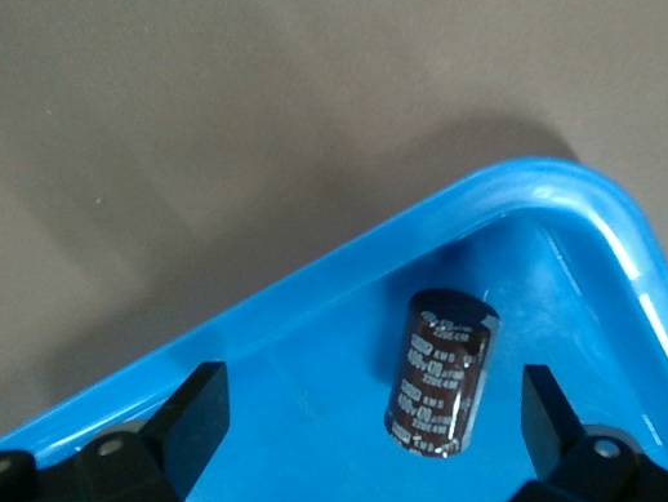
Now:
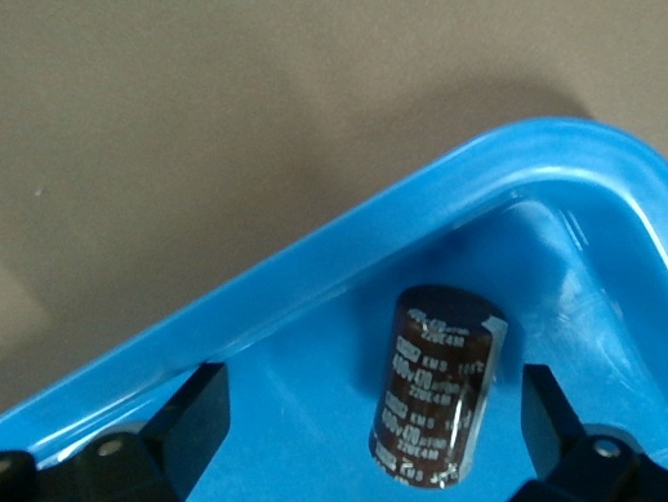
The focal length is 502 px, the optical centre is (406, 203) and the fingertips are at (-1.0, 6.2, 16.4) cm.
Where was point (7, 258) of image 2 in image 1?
[71, 255]
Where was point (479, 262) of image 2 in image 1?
[476, 270]
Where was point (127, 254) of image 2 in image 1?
[173, 254]
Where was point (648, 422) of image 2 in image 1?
[618, 405]
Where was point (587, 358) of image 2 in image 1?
[566, 350]
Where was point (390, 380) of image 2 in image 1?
[405, 369]
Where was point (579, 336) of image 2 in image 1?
[559, 332]
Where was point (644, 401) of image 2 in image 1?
[614, 388]
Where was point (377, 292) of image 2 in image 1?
[392, 294]
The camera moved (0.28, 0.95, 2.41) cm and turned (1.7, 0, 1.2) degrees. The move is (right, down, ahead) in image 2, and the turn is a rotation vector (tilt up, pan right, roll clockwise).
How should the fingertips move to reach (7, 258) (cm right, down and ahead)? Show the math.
Same point in image 1: (71, 255)
Lens distortion: small
Without the rotation = (71, 255) rotated by (-1.7, 0, -1.2) degrees = (71, 277)
Parallax in x = 71 - 7 = 64 px
Pixels from centre = 71 - 406 = -335 px
Depth = (focal length × move right - pixels from centre × move ahead) / parallax = (502 × 0.28 - (-335) × 2.41) / 64 = (140.56 - (-807.35)) / 64 = 947.91 / 64 = 14.8 cm
Right of the camera ≈ -11.9 cm
Down from the camera ≈ 1.7 cm
From the fingertips = (right, down, depth) - fingertips = (-11.9, 1.7, 14.8) - (-1.0, 6.2, 16.4) = (-10.9, -4.5, -1.6) cm
If I closed now, would that point be between the fingertips? no
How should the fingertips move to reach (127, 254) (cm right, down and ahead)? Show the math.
Same point in image 1: (173, 254)
Lens distortion: small
Without the rotation = (173, 254) rotated by (-1.7, 0, -1.2) degrees = (173, 274)
Parallax in x = 173 - 127 = 46 px
Pixels from centre = 173 - 406 = -233 px
Depth = (focal length × move right - pixels from centre × move ahead) / parallax = (502 × 0.28 - (-233) × 2.41) / 46 = (140.56 - (-561.53)) / 46 = 702.09 / 46 = 15.3 cm
Right of the camera = (x - centre x) × depth / focal length = (127 - 406) × 15.3 / 502 = -8.5 cm
Down from the camera = (y - centre y) × depth / focal length = (254 - 203) × 15.3 / 502 = 1.6 cm
From the fingertips = (right, down, depth) - fingertips = (-8.5, 1.6, 15.3) - (-1.0, 6.2, 16.4) = (-7.5, -4.6, -1.1) cm
If I closed now, would that point be between the fingertips? no
